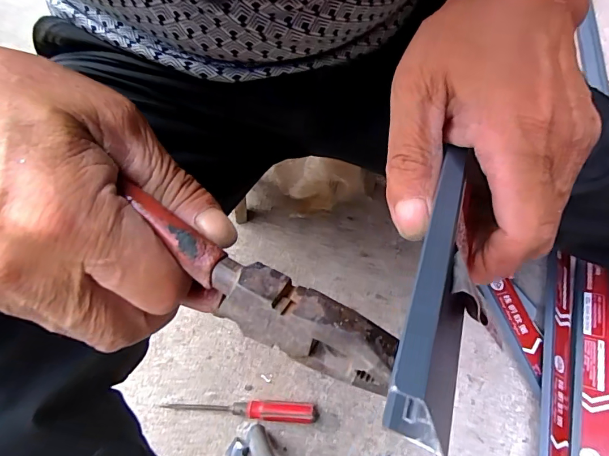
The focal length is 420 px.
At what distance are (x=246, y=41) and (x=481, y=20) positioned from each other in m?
0.180

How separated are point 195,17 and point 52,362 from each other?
0.246 meters

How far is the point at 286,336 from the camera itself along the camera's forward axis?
15.6 centimetres

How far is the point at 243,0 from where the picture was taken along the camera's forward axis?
27.8 cm

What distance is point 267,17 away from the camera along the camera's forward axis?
0.955 ft

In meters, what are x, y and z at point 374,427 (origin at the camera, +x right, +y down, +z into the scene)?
(0.091, 0.259, 0.534)

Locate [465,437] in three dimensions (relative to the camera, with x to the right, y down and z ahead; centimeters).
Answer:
(21.3, 27.7, 53.9)

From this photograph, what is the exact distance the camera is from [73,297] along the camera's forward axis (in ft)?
0.516

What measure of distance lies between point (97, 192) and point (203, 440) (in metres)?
0.483

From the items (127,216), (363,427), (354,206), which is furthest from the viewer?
(354,206)

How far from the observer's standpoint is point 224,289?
15.9cm

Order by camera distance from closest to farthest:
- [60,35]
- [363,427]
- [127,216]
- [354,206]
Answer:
[127,216] < [60,35] < [363,427] < [354,206]

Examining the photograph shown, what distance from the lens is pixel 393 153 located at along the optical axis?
0.194 metres

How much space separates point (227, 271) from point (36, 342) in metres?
0.166

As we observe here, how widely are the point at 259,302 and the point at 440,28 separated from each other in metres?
0.154

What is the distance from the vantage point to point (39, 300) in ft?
0.502

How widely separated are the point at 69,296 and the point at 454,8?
21.1cm

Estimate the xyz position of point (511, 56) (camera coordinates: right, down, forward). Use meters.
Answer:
(0.088, -0.073, 0.173)

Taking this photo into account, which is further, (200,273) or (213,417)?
(213,417)

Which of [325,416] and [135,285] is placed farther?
[325,416]

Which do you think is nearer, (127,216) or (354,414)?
(127,216)

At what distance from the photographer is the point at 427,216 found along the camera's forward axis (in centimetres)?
18.2

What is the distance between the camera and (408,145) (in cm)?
18.9
